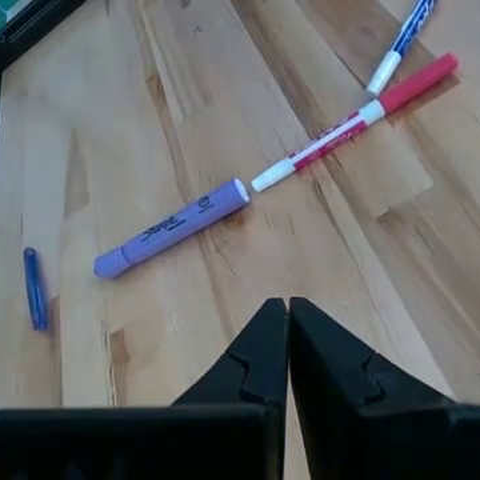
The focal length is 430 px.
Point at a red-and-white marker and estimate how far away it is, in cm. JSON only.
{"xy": [442, 67], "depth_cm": 24.2}
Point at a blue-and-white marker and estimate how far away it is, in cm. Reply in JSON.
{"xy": [411, 27], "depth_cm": 26.7}
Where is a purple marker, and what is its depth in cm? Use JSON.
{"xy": [228, 198], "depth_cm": 27.0}
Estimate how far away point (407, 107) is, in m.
0.251
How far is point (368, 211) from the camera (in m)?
0.235
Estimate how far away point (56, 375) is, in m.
0.296
